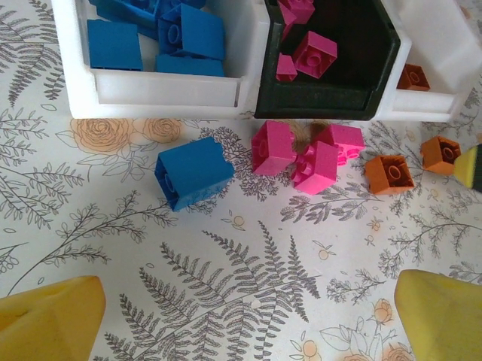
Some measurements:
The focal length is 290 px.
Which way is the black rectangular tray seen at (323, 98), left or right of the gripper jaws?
right
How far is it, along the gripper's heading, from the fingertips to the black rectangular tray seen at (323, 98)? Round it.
roughly 17 cm
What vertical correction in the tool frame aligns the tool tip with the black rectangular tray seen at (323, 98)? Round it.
3 cm up
